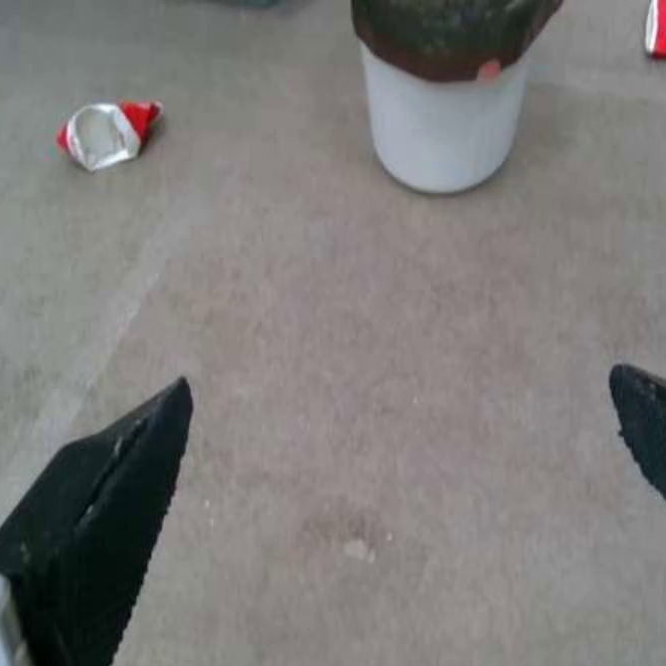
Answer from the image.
Depth estimate for the crushed red-and-white cup at 105,134, please.
a. 1278 millimeters b. 795 millimeters
b. 795 millimeters

Before I go further, how long is the crushed red-and-white cup at 105,134?
a. 332 millimeters b. 686 millimeters c. 1418 millimeters d. 161 millimeters
d. 161 millimeters

